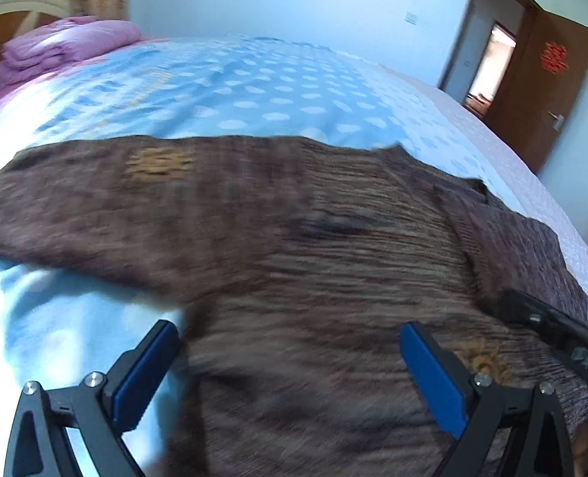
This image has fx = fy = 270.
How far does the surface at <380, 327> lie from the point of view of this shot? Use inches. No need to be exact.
Approximately 5 in
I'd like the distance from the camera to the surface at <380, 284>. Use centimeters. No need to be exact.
Approximately 14 cm
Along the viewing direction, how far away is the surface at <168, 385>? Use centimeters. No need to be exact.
Approximately 9 cm
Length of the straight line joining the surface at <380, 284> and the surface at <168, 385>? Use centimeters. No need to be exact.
Approximately 12 cm
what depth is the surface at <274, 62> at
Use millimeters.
Approximately 513 mm
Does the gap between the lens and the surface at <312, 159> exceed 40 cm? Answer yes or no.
No
